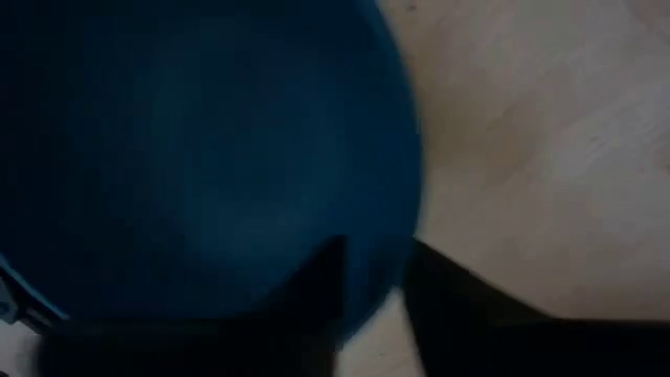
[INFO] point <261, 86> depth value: 14.4 centimetres
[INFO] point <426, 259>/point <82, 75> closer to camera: point <426, 259>
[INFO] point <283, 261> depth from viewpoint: 15.4 centimetres
